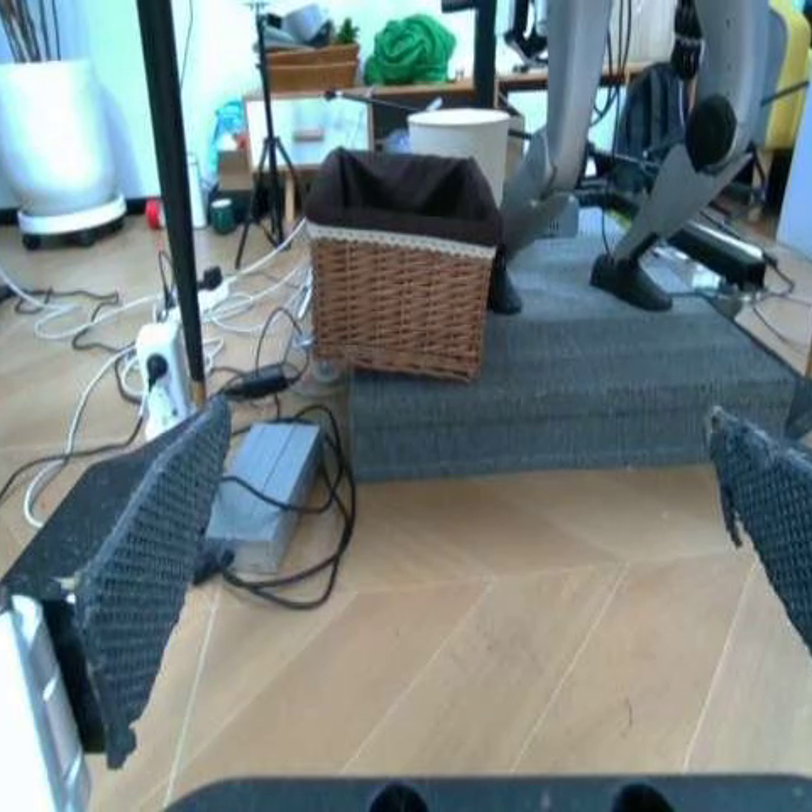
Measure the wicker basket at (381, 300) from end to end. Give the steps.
Actual size ≈ 28.3 cm
Opposite edges: (313, 292), (484, 314)
Size in the image = sqrt((484 - 313)^2 + (314 - 292)^2) = 172 px
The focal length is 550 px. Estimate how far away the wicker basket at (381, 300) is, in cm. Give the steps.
Depth = focal length * actual size / size in the image = 550 * 28.3 / 172 = 90.5 cm
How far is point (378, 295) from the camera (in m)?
0.890
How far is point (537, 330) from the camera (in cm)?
108.2
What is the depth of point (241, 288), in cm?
168.6
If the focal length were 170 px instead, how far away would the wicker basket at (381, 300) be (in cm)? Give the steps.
Depth = focal length * actual size / size in the image = 170 * 28.3 / 172 = 28.0 cm
